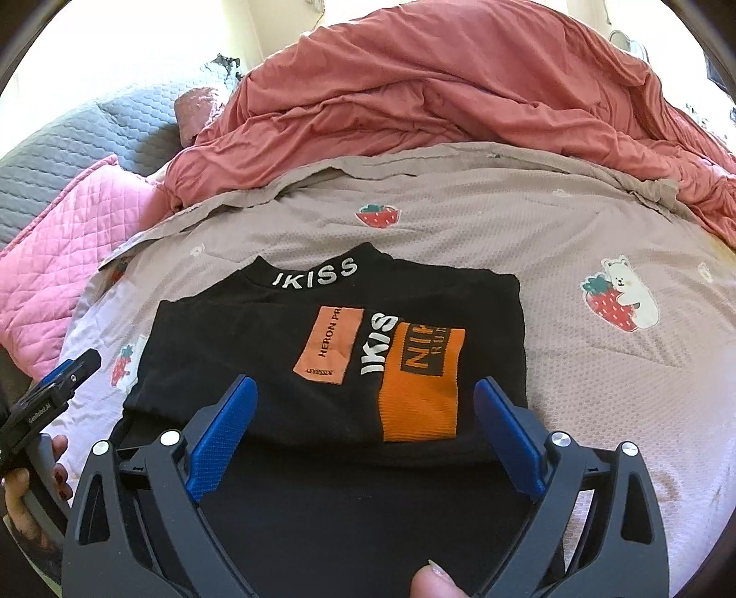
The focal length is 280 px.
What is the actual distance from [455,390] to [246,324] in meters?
0.193

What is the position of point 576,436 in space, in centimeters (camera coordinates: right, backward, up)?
(14.1, -13.4, -8.9)

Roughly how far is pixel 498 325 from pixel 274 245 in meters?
0.290

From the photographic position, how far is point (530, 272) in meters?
0.242

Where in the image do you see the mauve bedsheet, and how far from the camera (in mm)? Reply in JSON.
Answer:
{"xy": [574, 221], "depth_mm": 276}

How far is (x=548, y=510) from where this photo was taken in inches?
1.59

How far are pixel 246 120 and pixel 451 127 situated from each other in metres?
0.444

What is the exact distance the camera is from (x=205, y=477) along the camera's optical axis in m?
0.064

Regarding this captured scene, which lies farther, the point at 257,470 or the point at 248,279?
the point at 248,279

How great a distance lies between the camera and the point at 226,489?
0.151 metres

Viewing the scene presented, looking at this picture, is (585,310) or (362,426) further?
(585,310)

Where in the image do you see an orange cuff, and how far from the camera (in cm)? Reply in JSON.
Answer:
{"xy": [421, 391], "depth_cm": 17.7}

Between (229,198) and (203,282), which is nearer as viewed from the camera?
(203,282)

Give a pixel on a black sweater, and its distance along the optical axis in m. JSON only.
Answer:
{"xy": [221, 349], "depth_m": 0.228}

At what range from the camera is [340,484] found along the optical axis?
0.150 metres

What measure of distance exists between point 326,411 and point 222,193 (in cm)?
49.9

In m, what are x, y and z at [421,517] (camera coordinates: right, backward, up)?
(0.033, -0.126, -0.124)

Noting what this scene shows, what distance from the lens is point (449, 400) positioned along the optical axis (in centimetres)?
17.0

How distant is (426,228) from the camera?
1.018 feet

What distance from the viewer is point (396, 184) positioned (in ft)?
1.334
